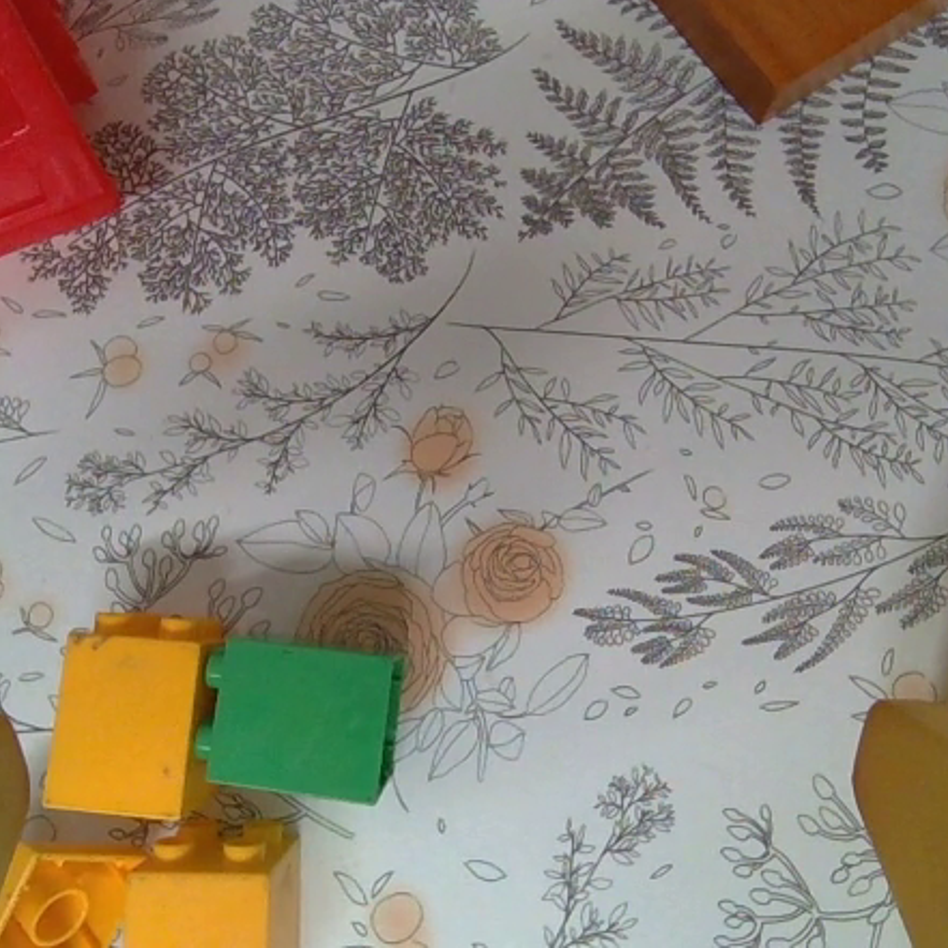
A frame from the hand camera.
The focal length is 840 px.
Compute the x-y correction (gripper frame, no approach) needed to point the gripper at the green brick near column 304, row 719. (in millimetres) Left 29 mm, down 64 mm.
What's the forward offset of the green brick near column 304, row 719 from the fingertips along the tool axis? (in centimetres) 7.1 cm.
